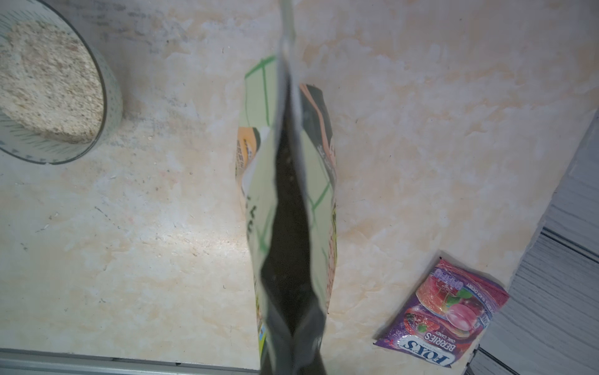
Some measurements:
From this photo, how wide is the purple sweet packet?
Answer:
~6 inches.
